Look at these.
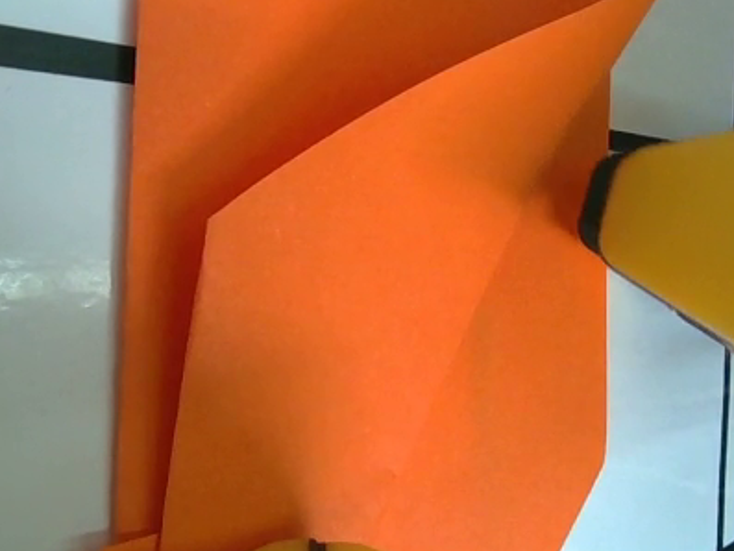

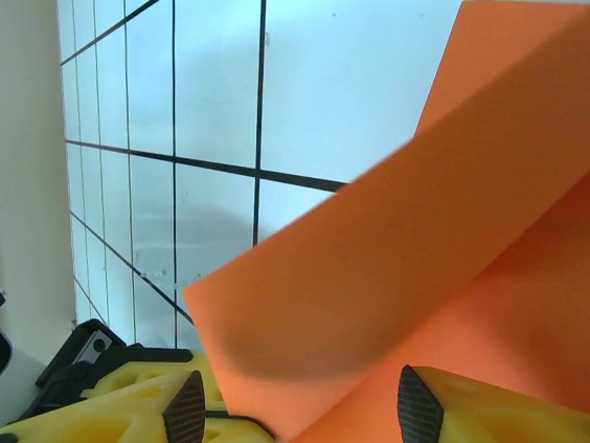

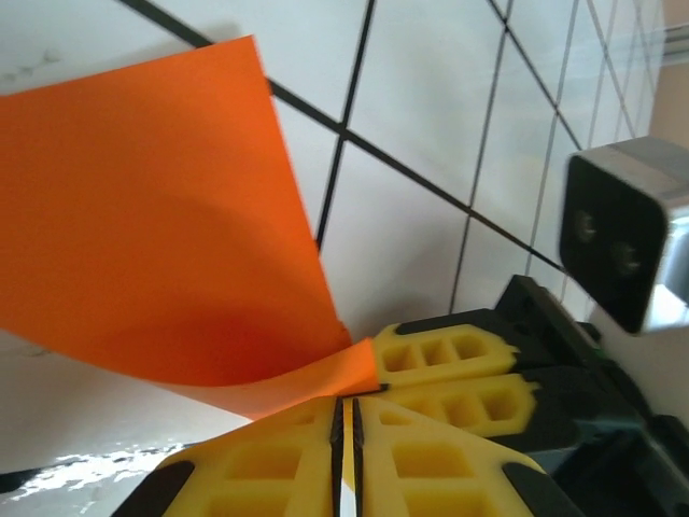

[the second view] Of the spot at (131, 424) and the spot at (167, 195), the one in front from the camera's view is the spot at (131, 424).
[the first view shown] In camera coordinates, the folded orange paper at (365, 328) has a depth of 97 millimeters.
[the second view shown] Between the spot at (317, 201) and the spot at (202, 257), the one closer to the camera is the spot at (317, 201).
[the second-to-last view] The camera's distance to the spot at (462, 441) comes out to 60 millimeters.
